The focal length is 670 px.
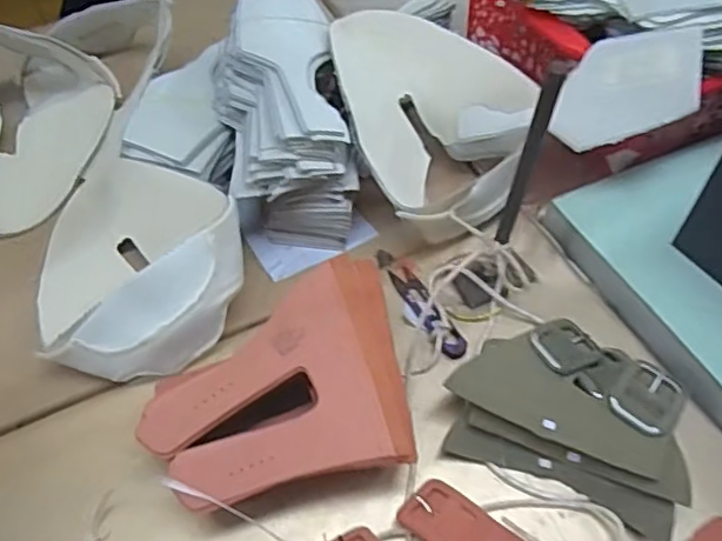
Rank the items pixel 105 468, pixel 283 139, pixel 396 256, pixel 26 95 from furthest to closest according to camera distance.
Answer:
pixel 26 95 → pixel 396 256 → pixel 283 139 → pixel 105 468

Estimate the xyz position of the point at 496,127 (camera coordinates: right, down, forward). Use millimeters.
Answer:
(121, -128, 620)

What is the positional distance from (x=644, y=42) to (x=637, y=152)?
102 mm

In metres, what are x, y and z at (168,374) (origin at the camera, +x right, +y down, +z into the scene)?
(-0.152, 0.082, 0.517)

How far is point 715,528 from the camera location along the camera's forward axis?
451 mm

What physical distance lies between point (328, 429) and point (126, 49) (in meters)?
0.555

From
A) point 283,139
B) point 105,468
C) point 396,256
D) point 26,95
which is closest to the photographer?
point 105,468

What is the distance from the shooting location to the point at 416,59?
611 millimetres

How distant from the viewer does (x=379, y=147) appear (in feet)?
1.991

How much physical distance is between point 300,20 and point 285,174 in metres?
0.157

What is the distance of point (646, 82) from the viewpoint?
55.8 cm

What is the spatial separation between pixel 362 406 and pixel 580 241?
26.7 cm

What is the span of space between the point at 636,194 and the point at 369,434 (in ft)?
1.127

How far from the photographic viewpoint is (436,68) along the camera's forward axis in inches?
24.12

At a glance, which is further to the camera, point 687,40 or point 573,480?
point 687,40

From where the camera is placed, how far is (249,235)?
609mm

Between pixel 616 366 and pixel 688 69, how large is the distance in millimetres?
240

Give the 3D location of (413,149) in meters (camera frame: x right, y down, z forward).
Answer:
(0.047, -0.109, 0.619)

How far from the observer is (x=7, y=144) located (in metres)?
0.649

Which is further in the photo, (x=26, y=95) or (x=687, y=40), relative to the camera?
(x=26, y=95)

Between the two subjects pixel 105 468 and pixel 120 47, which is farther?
pixel 120 47

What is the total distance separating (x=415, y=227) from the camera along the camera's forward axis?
0.623 m

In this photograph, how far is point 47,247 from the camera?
1.952 ft
